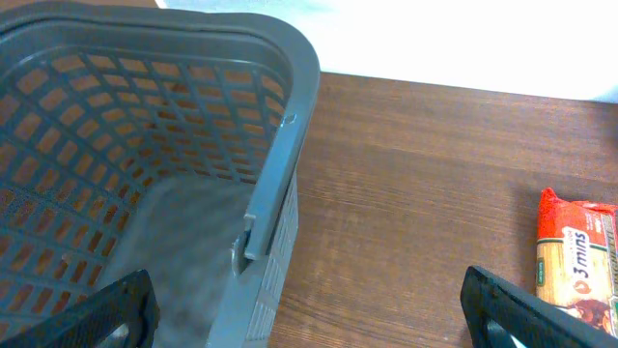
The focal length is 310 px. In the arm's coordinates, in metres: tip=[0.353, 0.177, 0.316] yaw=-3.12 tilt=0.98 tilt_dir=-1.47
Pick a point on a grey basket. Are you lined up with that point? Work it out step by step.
Grey basket: at (157, 98)
Where the gripper would land if it went straight down: (338, 336)
Gap right in the image: about -0.191 m
Gap up in the image: about 0.233 m
Image right, in the arm's axes = (cos(yaw), sin(yaw)) = (cos(-3.12), sin(-3.12)) = (-1.000, -0.022)
Image up, in the arm's axes = (-sin(yaw), cos(yaw)) = (0.022, -1.000)
Move = gap right * image right + gap up * image up = -0.191 * (-1.000, -0.022) + 0.233 * (0.022, -1.000) = (0.196, -0.229) m
Target = tip + move = (0.353, 0.177) + (0.196, -0.229) = (0.549, -0.052) m
Length of the move = sqrt(0.196^2 + (-0.229)^2) = 0.301 m
Lined up (within 0.02 m)? 0.301 >= 0.02, so no
